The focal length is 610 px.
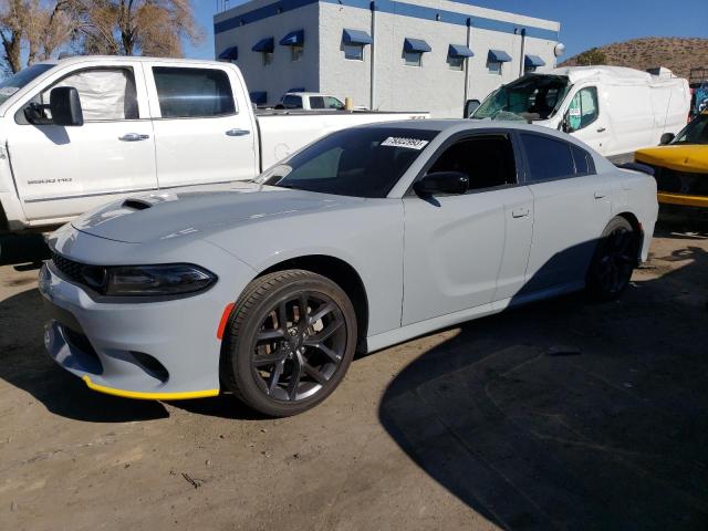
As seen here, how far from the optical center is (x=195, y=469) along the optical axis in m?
2.84

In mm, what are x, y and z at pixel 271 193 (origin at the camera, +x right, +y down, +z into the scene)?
(-525, -462, 3857)

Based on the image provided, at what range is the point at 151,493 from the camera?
2.65 metres

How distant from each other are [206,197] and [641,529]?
2.86 meters

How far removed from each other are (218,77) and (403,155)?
3.64 m

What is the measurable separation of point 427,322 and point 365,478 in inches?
50.9

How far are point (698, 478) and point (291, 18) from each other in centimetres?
2535

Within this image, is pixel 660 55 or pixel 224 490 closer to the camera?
pixel 224 490

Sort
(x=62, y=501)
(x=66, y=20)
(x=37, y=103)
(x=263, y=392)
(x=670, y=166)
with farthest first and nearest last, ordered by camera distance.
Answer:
(x=66, y=20) > (x=670, y=166) > (x=37, y=103) > (x=263, y=392) > (x=62, y=501)

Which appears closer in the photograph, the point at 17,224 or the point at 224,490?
the point at 224,490

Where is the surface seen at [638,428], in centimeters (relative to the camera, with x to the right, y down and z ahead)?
(152, 87, 323)

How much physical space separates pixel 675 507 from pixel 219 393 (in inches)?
87.5

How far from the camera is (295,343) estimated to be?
3.23 m

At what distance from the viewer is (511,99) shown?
10.5 meters

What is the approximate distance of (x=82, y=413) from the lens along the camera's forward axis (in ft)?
10.8

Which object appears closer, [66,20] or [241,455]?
[241,455]

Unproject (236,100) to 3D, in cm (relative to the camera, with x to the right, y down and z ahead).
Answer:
(-132, -186, 679)

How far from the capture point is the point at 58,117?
5.56 metres

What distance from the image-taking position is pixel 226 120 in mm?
6652

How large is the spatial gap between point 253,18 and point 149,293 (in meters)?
28.0

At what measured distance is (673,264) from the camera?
6.62m

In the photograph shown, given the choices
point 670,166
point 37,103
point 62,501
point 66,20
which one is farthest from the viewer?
point 66,20

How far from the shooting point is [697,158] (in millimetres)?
7637
